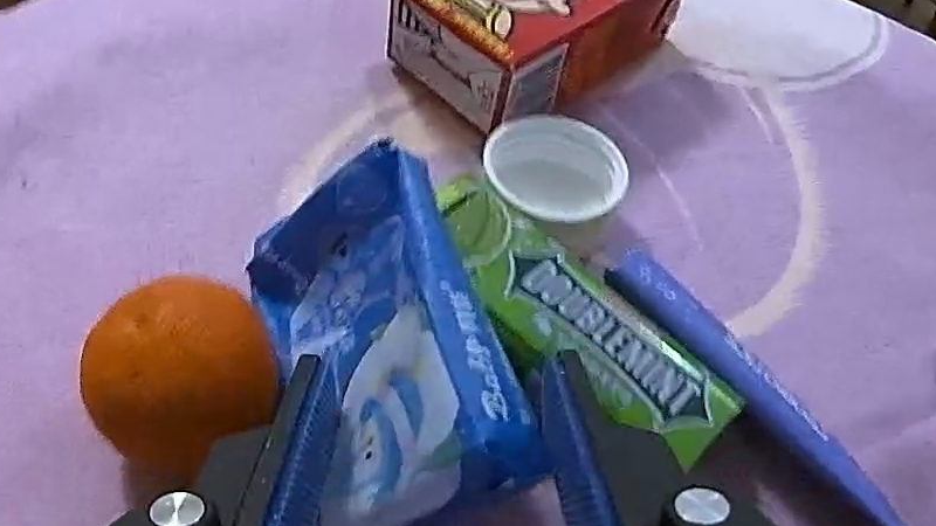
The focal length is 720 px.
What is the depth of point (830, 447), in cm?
13.1
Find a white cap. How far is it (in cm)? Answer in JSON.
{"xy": [555, 173], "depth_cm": 18.2}
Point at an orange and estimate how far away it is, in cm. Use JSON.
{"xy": [174, 372], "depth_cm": 12.1}
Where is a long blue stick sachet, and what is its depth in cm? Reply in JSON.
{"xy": [733, 354], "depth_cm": 14.3}
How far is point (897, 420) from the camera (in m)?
0.148
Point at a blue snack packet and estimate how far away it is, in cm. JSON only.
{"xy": [389, 354], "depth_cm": 12.1}
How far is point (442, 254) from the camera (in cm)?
12.6
